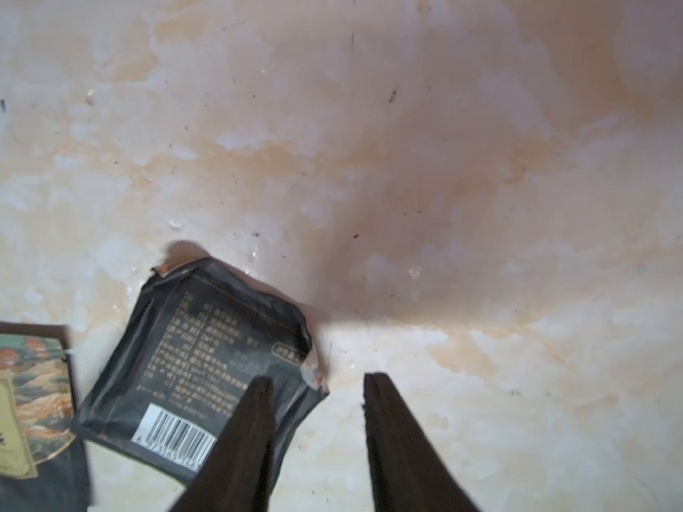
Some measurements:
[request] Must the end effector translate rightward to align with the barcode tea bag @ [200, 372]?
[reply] no
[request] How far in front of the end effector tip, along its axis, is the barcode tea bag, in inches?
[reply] 0.9 inches
